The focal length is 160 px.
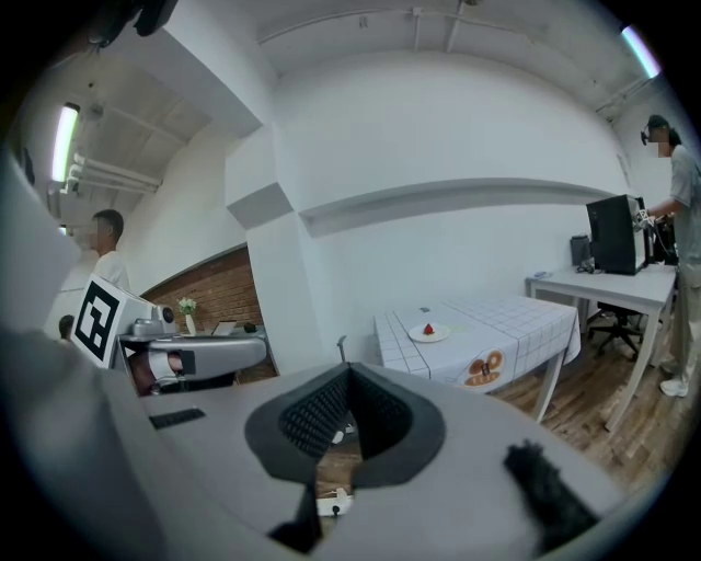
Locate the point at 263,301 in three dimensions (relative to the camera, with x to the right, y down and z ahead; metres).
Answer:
(-0.579, 0.148, 1.005)

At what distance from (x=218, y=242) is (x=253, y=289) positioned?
1.553ft

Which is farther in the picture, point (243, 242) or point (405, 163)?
point (243, 242)

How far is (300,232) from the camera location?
944 mm

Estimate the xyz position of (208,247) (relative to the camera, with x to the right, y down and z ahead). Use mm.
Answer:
(-1177, -265, 1100)

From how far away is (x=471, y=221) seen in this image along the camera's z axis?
0.928m

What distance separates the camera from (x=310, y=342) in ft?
3.218

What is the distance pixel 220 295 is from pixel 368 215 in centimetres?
146.3

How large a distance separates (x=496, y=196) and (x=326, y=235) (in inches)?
48.73

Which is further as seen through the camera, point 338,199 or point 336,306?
point 336,306

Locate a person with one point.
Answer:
(680,231)

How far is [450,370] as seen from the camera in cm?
38.6

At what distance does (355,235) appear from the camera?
41.17 inches

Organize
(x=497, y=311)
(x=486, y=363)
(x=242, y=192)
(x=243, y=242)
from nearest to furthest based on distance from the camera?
(x=486, y=363), (x=497, y=311), (x=242, y=192), (x=243, y=242)

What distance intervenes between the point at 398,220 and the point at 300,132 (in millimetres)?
892

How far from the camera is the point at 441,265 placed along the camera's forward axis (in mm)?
988

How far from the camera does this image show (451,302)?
2.904 ft

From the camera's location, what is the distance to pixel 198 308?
1.364m
